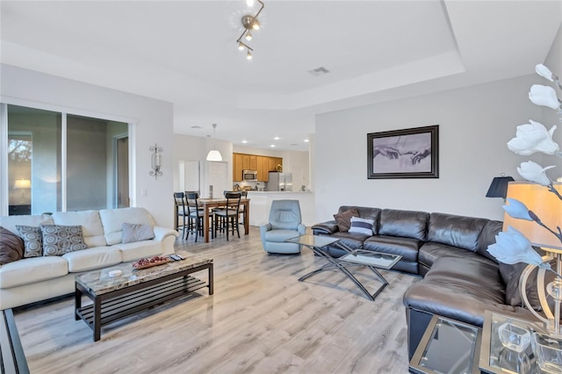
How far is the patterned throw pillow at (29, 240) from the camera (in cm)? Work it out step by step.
Endpoints: (28, 225), (28, 258)
True span ≈ 35.7 cm
Span in the image = 258 - 225 = 33 px
Focal length ≈ 280 px
Depth = focal length × true span / span in the image = 280 × 35.7 / 33 = 302.9 cm
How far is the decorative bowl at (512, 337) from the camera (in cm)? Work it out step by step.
Endpoints: (497, 331), (530, 343)
True span ≈ 15.1 cm
Span in the image = √((530 - 497)² + (343 - 331)²) = 35 px
Depth = focal length × true span / span in the image = 280 × 15.1 / 35 = 120.8 cm
